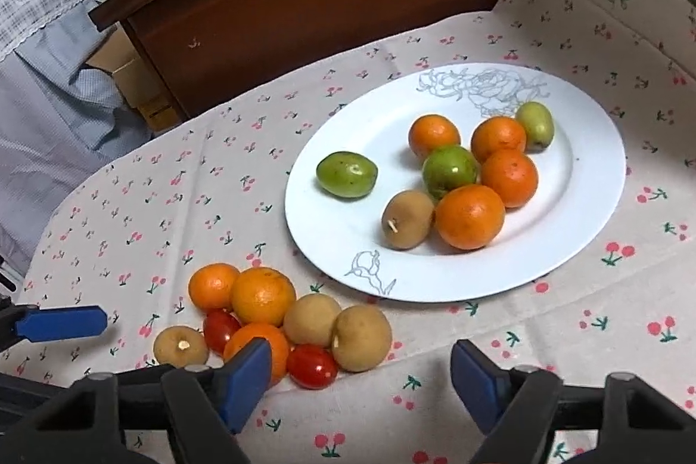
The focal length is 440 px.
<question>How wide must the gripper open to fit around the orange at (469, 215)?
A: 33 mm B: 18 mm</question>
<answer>A</answer>
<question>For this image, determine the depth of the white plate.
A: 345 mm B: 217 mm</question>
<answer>B</answer>
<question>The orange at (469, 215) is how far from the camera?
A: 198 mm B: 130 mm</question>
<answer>A</answer>
